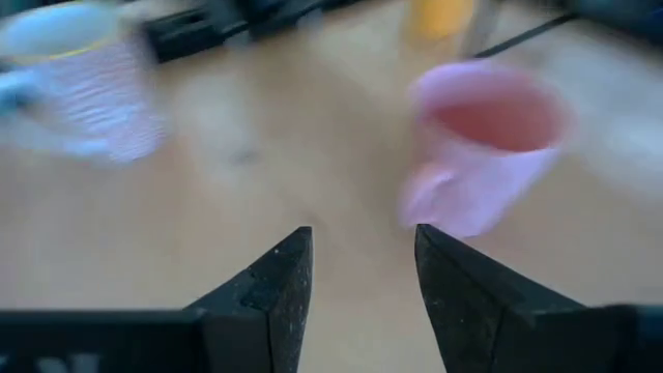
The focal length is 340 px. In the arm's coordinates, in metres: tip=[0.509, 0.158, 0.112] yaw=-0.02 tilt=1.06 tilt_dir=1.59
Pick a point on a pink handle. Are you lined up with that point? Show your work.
Pink handle: pixel (431, 175)
Where the gripper would land if it went straight down: (360, 347)
Error right in the image ≈ 0.047 m
Error up in the image ≈ 0.083 m
Image right, in the arm's axes = (cos(yaw), sin(yaw)) = (cos(-0.02), sin(-0.02)) = (1.000, -0.020)
Image up, in the arm's axes = (-sin(yaw), cos(yaw)) = (0.020, 1.000)
Move = error right × image right + error up × image up = 0.047 × (1.000, -0.020) + 0.083 × (0.020, 1.000) = (0.049, 0.082) m
Target = tip + move = (0.509, 0.158) + (0.049, 0.082) = (0.558, 0.240) m
Length of the move = √(0.049² + 0.082²) = 0.096 m
Lined up (within 0.02 m)? 0.096 ≥ 0.02, so no
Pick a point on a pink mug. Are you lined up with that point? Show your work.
Pink mug: pixel (491, 117)
Where the gripper would land if it went straight down: (360, 347)
Error right in the image ≈ 0.097 m
Error up in the image ≈ 0.132 m
Image right, in the arm's axes = (cos(yaw), sin(yaw)) = (cos(-0.02), sin(-0.02)) = (1.000, -0.020)
Image up, in the arm's axes = (-sin(yaw), cos(yaw)) = (0.020, 1.000)
Move = error right × image right + error up × image up = 0.097 × (1.000, -0.020) + 0.132 × (0.020, 1.000) = (0.100, 0.130) m
Target = tip + move = (0.509, 0.158) + (0.100, 0.130) = (0.609, 0.288) m
Length of the move = √(0.100² + 0.130²) = 0.164 m
Lined up (within 0.02 m)? 0.164 ≥ 0.02, so no
